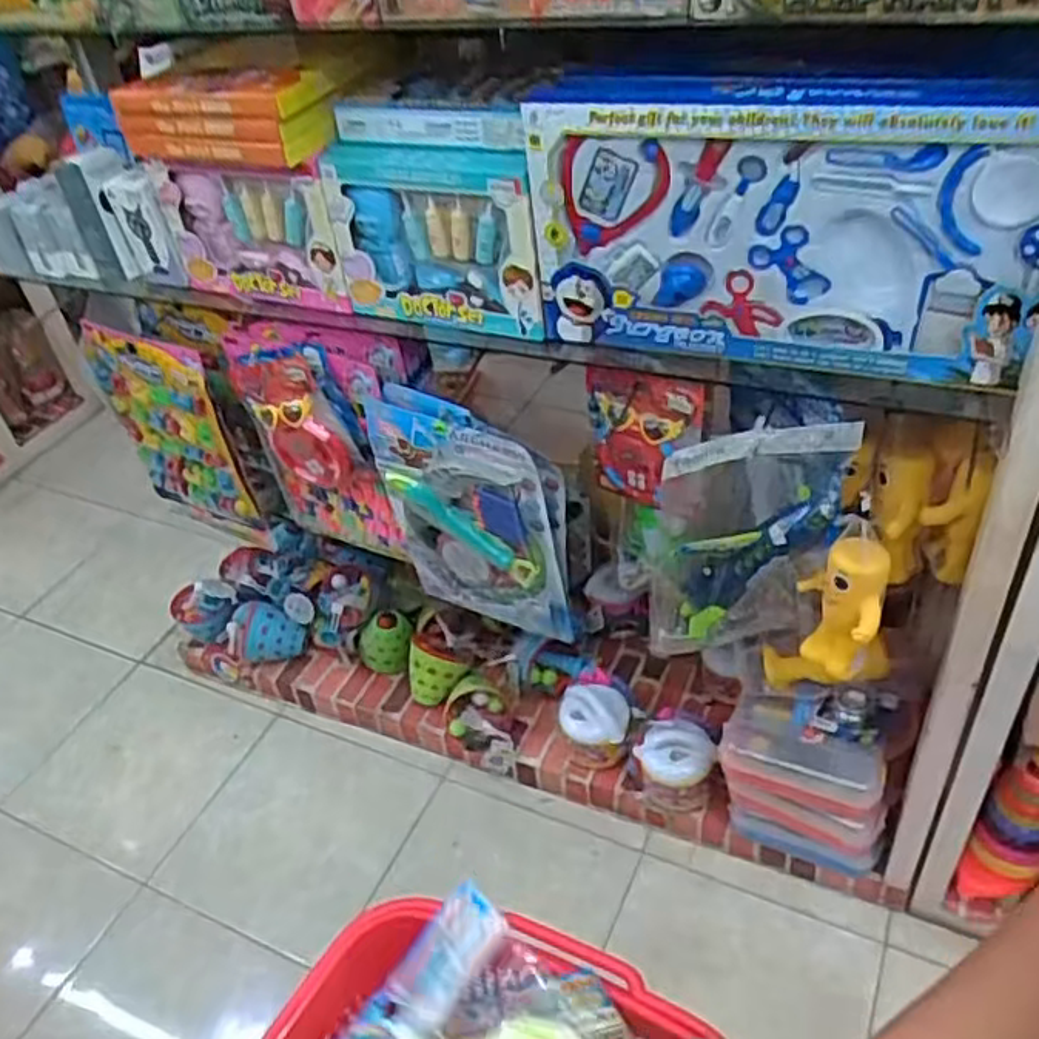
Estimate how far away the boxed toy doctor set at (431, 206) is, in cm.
106.5
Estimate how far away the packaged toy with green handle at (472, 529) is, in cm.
131.9
